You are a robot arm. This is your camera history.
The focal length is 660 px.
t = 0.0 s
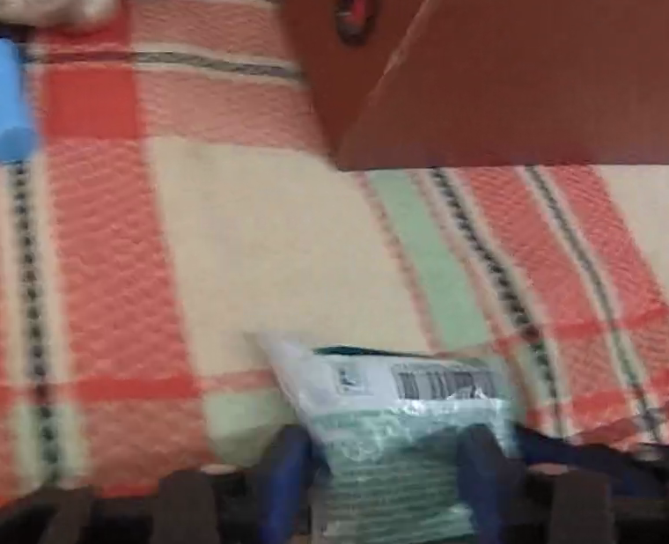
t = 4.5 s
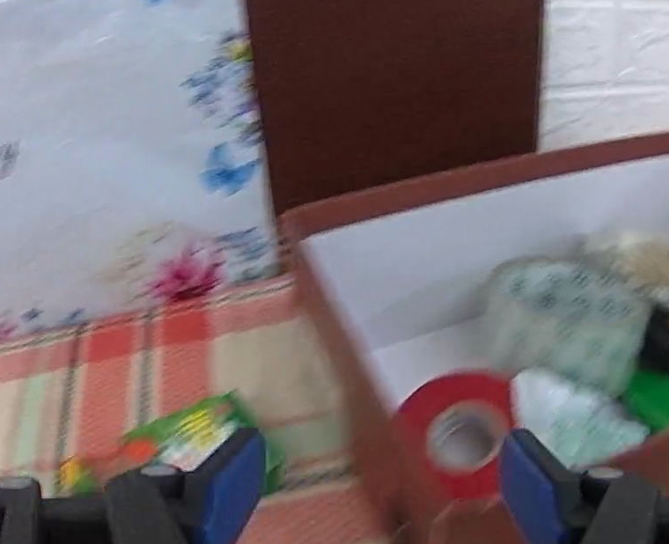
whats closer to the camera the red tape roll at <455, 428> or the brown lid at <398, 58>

the red tape roll

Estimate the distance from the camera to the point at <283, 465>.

30.8 centimetres

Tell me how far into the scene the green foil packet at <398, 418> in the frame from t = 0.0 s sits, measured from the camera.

14.3 centimetres

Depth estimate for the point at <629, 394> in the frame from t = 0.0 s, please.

21.4 centimetres

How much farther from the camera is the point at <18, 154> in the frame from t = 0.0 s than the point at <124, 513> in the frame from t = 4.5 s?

8.8 centimetres

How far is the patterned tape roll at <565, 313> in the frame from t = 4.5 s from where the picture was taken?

30.6 centimetres

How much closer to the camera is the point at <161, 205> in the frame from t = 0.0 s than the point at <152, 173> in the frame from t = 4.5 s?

21.3 centimetres

